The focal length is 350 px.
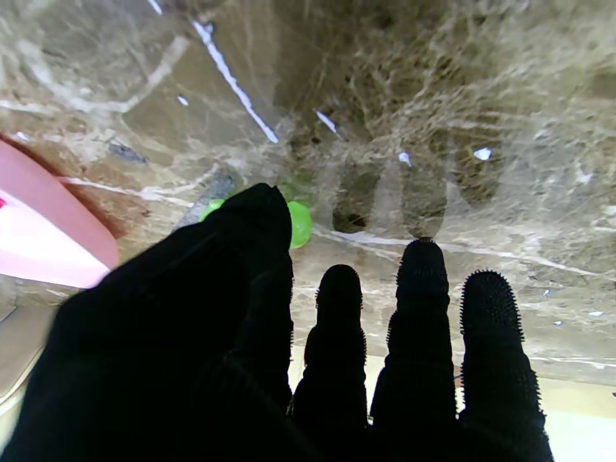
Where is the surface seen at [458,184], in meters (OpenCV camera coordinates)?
(0.054, -0.017, 0.125)

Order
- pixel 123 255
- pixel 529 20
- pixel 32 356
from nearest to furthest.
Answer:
pixel 529 20
pixel 123 255
pixel 32 356

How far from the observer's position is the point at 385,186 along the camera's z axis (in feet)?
0.431

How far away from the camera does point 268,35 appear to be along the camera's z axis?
91mm

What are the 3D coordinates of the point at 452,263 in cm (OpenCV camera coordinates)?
(7.1, 1.6, 17.3)

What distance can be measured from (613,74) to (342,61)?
2.61 inches

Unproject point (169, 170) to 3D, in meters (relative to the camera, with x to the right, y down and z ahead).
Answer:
(-0.056, -0.025, 0.143)

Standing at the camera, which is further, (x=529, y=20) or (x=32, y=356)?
(x=32, y=356)

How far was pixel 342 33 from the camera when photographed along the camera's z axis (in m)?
0.087

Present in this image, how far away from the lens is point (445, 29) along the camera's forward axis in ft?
0.271

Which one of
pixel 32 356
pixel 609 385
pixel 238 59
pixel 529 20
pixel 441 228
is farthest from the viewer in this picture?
pixel 32 356

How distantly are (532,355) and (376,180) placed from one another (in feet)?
0.796

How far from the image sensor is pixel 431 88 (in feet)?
0.313

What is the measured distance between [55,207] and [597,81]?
19.4 centimetres

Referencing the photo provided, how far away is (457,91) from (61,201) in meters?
0.162

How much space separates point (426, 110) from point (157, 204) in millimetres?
126

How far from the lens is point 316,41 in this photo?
9.0cm

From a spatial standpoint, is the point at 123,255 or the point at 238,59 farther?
the point at 123,255

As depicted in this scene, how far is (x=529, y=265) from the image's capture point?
0.163 meters

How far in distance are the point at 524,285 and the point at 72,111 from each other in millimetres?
216

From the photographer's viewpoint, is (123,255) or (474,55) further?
(123,255)

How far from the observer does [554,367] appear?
295mm

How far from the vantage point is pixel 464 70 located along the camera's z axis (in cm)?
9.0
